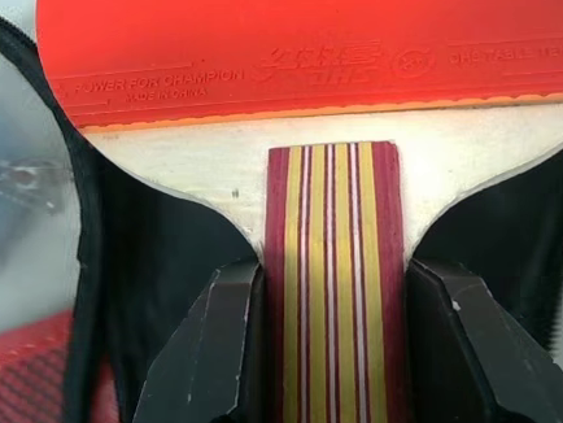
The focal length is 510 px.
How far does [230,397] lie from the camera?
0.059 metres

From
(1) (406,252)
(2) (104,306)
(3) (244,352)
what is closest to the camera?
(3) (244,352)

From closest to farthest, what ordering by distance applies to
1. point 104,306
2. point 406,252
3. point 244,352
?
1. point 244,352
2. point 406,252
3. point 104,306

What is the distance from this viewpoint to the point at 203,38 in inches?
4.24

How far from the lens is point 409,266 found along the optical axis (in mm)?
89

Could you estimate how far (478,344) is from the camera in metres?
0.065

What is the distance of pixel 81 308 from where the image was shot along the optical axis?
164 mm

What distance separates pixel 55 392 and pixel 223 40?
0.125 meters

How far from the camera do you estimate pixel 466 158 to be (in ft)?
0.321

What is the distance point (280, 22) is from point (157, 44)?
0.088ft

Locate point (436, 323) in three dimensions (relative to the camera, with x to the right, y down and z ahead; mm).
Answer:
(22, 16, 73)

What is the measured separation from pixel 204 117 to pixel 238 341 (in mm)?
56

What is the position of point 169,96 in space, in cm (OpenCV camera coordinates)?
(-2.4, -2.4, 10.8)

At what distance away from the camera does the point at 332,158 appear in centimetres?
9.7

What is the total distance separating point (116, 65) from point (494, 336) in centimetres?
9.1

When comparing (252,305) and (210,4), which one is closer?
(252,305)

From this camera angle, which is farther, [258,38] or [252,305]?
[258,38]

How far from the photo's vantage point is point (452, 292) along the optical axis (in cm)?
7.5

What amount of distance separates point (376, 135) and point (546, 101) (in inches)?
1.30

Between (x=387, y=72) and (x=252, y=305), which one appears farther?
(x=387, y=72)

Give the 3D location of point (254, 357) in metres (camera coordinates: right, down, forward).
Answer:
(-0.004, 0.020, 0.069)

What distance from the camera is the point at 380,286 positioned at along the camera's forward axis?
0.282ft

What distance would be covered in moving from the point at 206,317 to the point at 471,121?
6.3 cm
